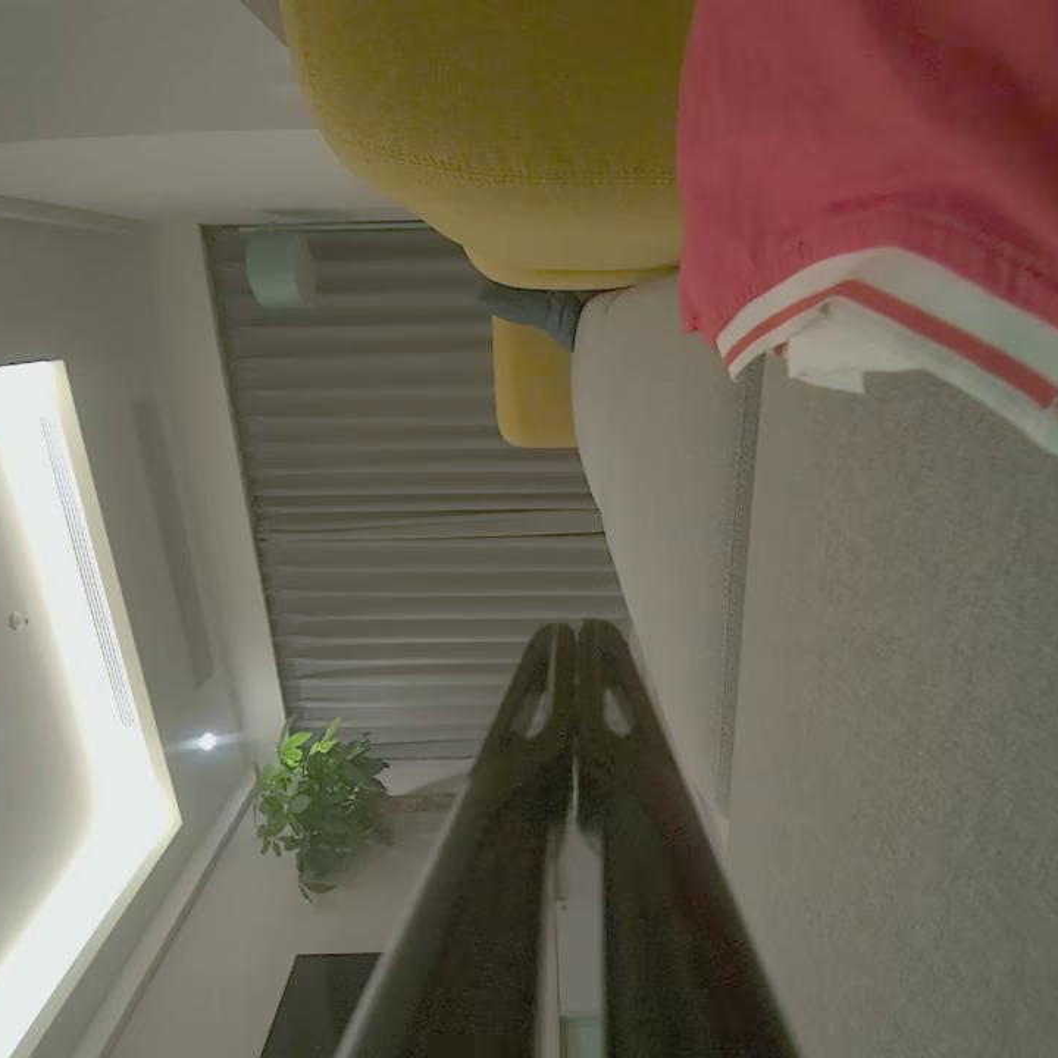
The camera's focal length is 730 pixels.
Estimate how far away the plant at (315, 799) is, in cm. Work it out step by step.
True size: about 74.4 cm
Edges: (260, 844), (374, 753)
Size in pixels = sqrt((374 - 260)^2 + (844 - 753)^2) = 146 px
Depth = focal length * true size / size in pixels = 730 * 74.4 / 146 = 372.0 cm
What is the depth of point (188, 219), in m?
3.115
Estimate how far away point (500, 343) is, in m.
2.694
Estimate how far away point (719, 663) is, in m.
0.681
